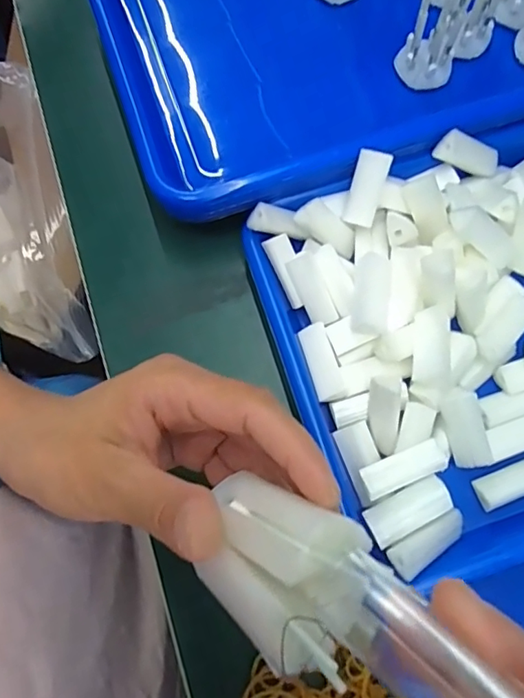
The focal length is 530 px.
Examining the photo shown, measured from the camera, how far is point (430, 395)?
29.5 centimetres

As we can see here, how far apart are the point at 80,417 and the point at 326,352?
15.4cm

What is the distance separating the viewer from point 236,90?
0.376 m

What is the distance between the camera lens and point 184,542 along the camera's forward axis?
6.74 inches

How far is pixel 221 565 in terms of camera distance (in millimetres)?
182

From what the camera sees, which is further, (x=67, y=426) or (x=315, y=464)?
(x=67, y=426)

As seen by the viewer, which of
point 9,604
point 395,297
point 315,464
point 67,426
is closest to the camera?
point 315,464

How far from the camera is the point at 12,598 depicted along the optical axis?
9.38 inches

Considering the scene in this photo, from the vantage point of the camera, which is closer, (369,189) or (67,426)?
(67,426)

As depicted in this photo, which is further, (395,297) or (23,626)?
(395,297)

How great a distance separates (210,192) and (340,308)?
0.347 feet

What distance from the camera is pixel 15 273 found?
0.591 meters

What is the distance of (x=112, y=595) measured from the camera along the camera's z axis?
0.328 m

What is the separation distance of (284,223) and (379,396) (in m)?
0.121

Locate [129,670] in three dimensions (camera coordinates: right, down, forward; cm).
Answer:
(-7.6, 18.5, 32.8)

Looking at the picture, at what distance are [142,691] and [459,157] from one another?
1.251 feet

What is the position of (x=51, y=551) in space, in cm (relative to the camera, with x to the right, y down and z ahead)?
(-10.2, 9.7, 27.3)

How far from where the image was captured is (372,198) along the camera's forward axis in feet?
1.068

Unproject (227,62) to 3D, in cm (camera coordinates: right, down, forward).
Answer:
(-2.5, -21.2, 38.0)

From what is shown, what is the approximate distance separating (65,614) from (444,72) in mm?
398

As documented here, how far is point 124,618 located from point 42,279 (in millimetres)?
381

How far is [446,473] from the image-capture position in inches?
12.24

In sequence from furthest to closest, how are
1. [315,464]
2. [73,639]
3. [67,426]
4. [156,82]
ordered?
[156,82] > [73,639] > [67,426] > [315,464]
